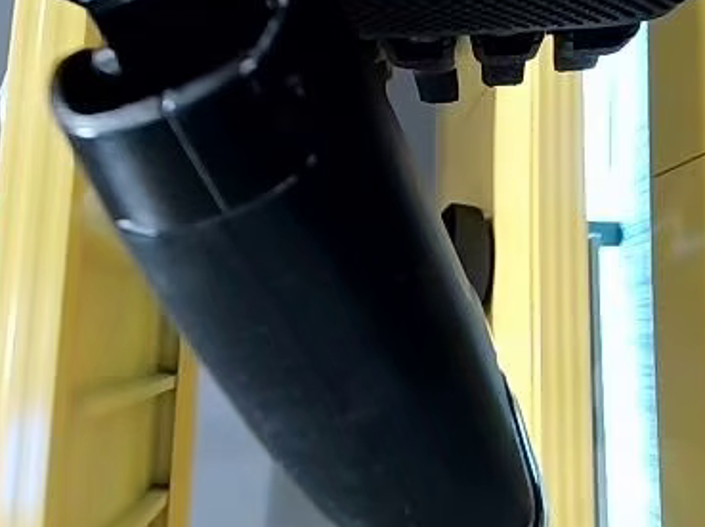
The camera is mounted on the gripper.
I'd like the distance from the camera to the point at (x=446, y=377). Approximately 0.078 meters.
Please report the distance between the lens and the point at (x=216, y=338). Approximately 0.070 meters.
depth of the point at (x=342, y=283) Approximately 0.067 meters.
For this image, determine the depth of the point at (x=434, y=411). Approximately 0.078 meters.
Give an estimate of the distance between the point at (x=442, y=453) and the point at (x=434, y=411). Approximately 0.007 meters.
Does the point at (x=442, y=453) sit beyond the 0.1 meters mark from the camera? No.
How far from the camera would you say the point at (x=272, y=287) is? Approximately 0.066 meters.
